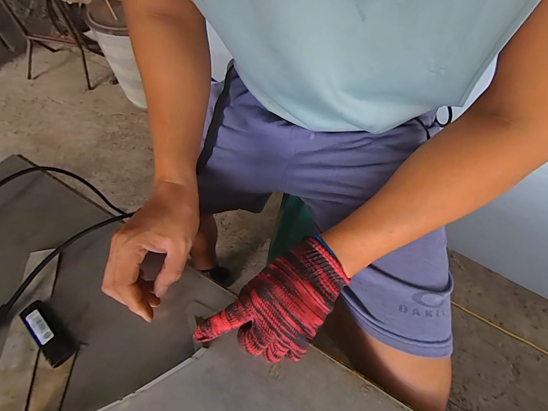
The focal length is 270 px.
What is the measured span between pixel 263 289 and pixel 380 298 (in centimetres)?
15.0

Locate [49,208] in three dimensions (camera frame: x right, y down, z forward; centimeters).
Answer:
(-32.3, 0.3, 40.4)

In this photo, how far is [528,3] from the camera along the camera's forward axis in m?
0.15

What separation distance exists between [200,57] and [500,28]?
0.32 meters

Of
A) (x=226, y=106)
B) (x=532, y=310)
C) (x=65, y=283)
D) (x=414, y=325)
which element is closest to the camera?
(x=414, y=325)

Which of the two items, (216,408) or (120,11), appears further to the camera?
(120,11)

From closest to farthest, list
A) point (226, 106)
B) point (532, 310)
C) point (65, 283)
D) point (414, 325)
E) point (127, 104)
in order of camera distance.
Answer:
point (414, 325) → point (65, 283) → point (226, 106) → point (532, 310) → point (127, 104)

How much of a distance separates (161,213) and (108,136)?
4.982 feet

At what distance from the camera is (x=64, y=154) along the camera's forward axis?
1.43 m

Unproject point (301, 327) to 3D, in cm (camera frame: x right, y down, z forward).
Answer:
(2.9, 12.5, 28.6)

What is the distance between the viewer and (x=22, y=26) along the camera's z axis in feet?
6.08

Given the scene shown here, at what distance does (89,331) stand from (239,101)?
0.38 m

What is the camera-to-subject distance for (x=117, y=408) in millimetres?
285

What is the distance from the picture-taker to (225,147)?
0.52m

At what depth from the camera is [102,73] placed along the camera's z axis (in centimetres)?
182.7

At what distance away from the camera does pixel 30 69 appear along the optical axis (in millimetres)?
1814

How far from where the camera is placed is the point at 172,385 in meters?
0.30

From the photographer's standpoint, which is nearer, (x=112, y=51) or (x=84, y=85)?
(x=112, y=51)

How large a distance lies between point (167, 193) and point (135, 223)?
48 mm

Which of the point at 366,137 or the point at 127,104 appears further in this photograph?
the point at 127,104

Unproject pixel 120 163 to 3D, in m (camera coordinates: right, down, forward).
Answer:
(-0.794, -0.222, 1.431)

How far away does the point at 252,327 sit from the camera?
282mm

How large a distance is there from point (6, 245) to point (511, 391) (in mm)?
1415
